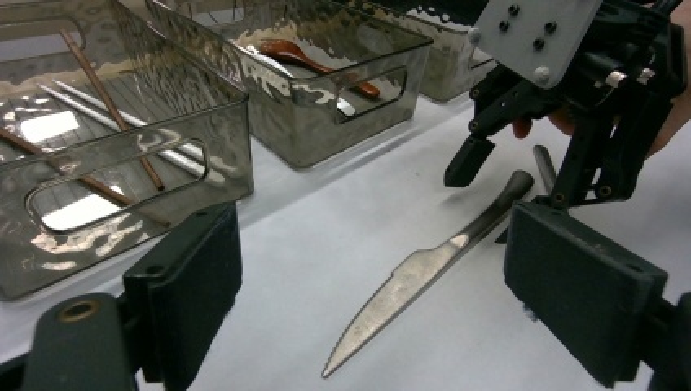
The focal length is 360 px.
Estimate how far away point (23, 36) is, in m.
0.316
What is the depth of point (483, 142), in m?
0.244
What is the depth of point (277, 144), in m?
0.282
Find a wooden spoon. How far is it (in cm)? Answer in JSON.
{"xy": [279, 49], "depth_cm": 42.5}
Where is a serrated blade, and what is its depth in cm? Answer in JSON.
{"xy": [426, 264], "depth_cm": 22.4}
